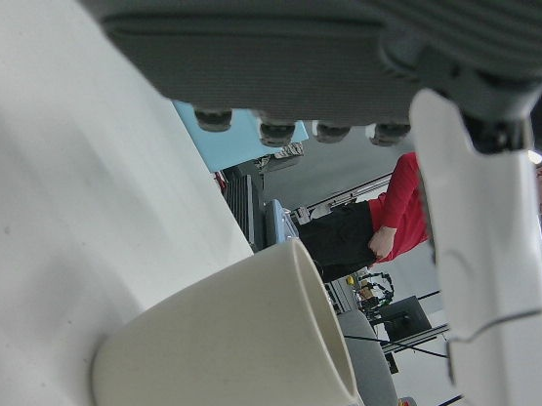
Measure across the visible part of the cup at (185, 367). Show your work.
Actual size ≈ 12.1 cm
Endpoints: (93, 398), (336, 317)
Apparent size = √((336 − 93)² + (398 − 317)²) = 256 px
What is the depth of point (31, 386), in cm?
16.0
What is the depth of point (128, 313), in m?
0.24
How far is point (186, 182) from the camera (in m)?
0.41
